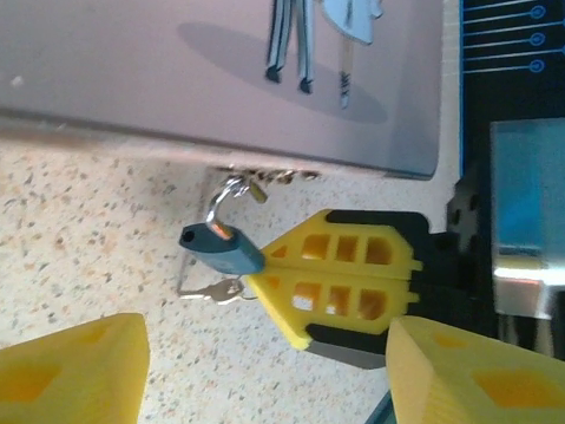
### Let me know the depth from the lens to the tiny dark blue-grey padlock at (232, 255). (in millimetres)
Approx. 162mm.

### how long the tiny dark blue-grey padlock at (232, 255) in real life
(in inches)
Approx. 1.3in.

